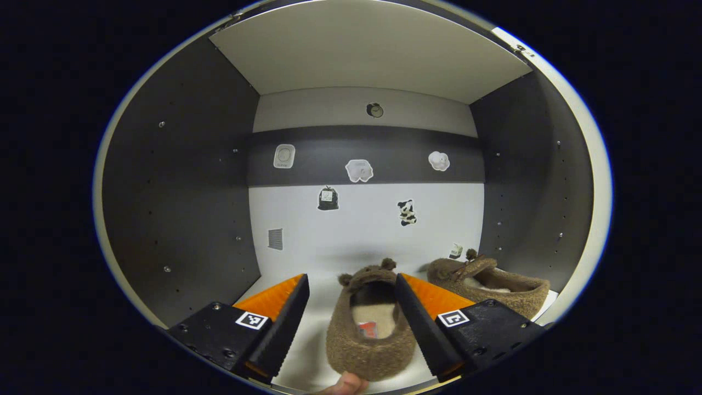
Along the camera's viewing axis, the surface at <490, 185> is 29 cm out.
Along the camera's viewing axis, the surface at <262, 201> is 27 cm out.
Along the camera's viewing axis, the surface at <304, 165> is 28 cm out.
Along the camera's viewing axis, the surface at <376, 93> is 28 cm out.
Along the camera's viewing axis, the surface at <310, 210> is 28 cm out.
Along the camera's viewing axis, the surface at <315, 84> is 27 cm out.
